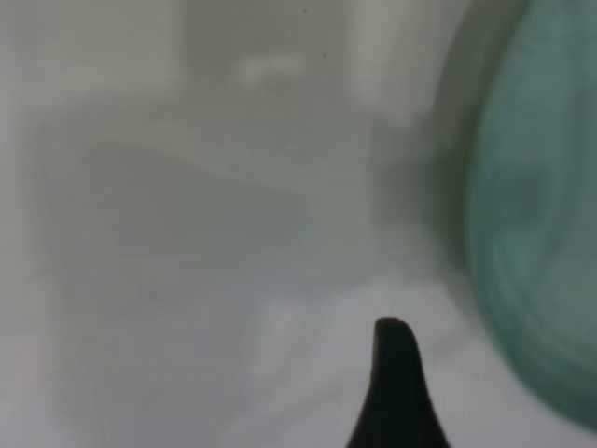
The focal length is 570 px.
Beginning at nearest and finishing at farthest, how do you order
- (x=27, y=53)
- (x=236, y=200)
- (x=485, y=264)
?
(x=27, y=53) < (x=236, y=200) < (x=485, y=264)

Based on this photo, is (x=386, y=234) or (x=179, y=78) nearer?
(x=179, y=78)

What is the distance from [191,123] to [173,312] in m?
0.065

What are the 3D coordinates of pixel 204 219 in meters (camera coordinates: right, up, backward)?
(-0.033, 0.004, -0.186)

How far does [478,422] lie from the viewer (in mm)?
232

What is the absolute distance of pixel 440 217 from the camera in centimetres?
19.8

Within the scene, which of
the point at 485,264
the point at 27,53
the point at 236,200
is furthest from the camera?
the point at 485,264

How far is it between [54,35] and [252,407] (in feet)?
0.461

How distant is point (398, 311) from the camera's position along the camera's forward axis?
20.8cm

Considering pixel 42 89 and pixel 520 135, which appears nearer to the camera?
pixel 42 89

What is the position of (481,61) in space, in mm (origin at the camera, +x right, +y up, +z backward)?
(56, 54, -182)

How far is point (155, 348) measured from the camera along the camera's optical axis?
19.9 cm

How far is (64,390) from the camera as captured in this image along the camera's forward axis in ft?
0.652

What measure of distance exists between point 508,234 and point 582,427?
101 millimetres

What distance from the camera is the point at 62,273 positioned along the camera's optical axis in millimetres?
184

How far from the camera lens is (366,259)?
200mm

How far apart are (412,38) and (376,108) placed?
0.077ft

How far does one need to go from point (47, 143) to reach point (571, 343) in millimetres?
200

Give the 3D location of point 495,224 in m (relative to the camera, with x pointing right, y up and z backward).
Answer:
(0.067, 0.002, -0.201)

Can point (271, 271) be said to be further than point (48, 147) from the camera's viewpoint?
Yes

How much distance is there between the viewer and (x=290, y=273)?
197 millimetres

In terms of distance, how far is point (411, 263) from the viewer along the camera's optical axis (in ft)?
0.665

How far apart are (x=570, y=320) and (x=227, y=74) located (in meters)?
0.157
